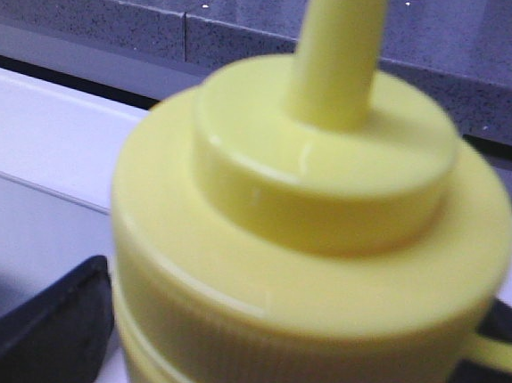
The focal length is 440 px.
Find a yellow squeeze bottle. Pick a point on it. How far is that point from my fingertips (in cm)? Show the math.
Where the fingertips would meet: at (270, 287), depth ~ 11.7 cm
Yellow squeeze bottle: at (314, 234), depth ~ 5.5 cm
Forward = object depth - fingertip depth = 5.5 - 11.7 = -6.2 cm
Right of the fingertips ~ 0.4 cm
Down from the fingertips ~ -2.3 cm
Straight-line distance = sqrt(forward**2 + right**2 + down**2) = sqrt((-6.2)**2 + 0.4**2 + (-2.3)**2) = 6.6 cm
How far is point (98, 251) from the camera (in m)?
0.218
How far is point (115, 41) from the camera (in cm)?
37.3
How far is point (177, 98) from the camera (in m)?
0.078
